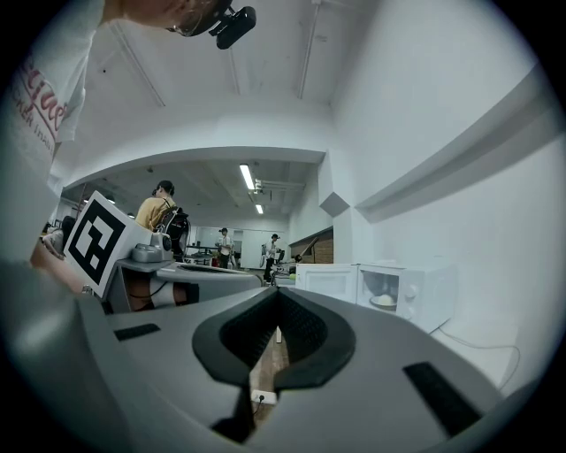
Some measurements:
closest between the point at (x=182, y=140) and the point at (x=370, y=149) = The point at (x=370, y=149)
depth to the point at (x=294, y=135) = 140 cm
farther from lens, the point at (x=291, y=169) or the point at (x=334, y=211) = The point at (x=291, y=169)
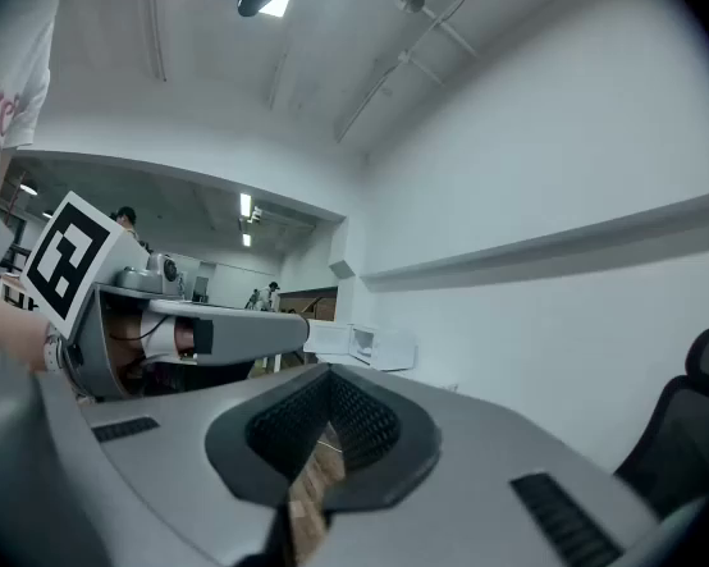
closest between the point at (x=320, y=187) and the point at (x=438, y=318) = The point at (x=438, y=318)
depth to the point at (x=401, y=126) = 174 cm
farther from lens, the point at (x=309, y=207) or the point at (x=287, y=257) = The point at (x=287, y=257)
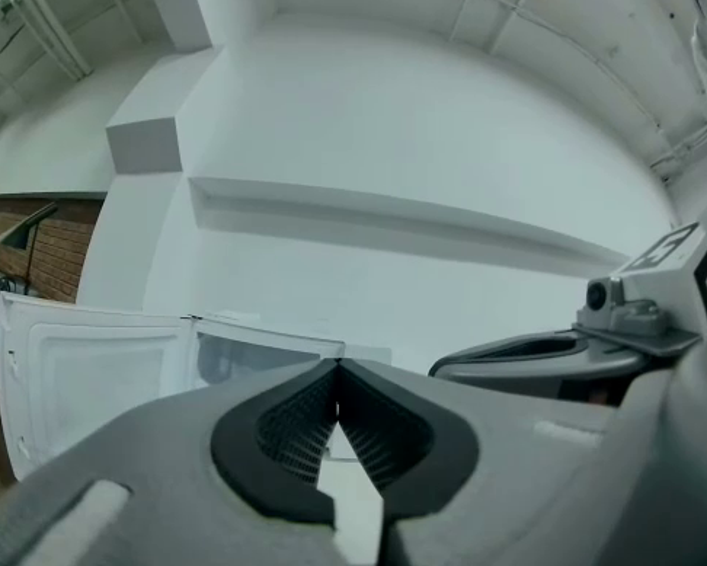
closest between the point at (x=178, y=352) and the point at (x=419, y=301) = The point at (x=178, y=352)
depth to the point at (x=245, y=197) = 81 cm
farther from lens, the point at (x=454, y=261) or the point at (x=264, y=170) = The point at (x=454, y=261)
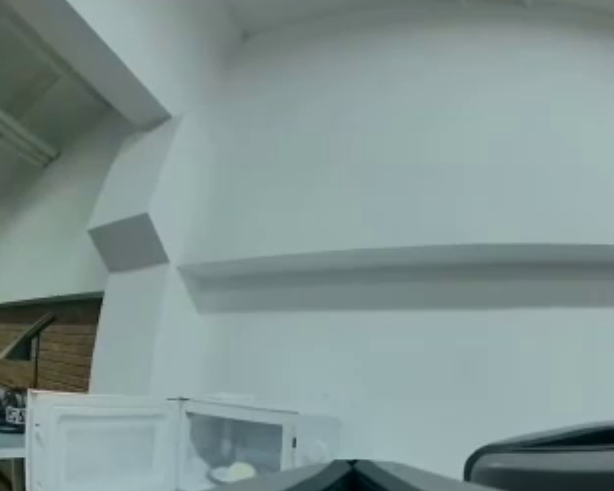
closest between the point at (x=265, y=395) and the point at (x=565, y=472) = The point at (x=565, y=472)
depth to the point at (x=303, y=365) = 97 cm
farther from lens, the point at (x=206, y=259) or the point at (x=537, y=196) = The point at (x=206, y=259)
